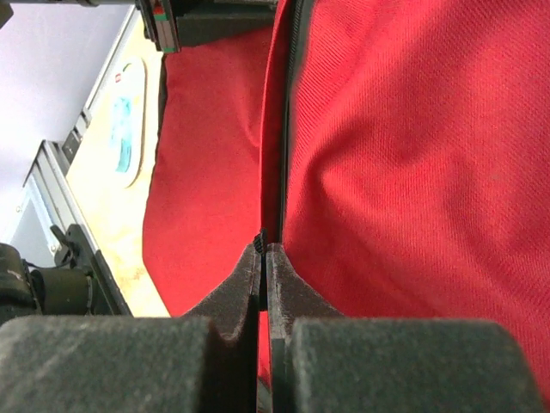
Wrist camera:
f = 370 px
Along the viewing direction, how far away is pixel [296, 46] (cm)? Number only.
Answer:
15.1
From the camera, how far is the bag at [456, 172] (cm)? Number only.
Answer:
12.5
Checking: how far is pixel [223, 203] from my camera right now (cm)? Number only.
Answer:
28.6
